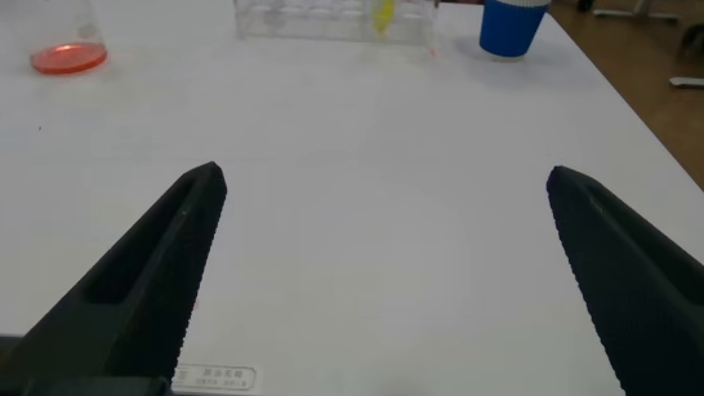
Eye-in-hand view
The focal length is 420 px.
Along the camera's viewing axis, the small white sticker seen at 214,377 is 8.4 inches out.
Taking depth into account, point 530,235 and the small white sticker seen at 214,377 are 8.8 inches apart.
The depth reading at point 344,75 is 17.9 inches.
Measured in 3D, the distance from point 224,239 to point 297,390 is 4.5 inches.
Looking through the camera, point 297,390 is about 8.3 inches away.
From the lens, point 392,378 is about 8.6 inches away.
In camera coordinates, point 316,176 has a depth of 13.1 inches.
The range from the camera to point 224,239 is 11.1 inches.
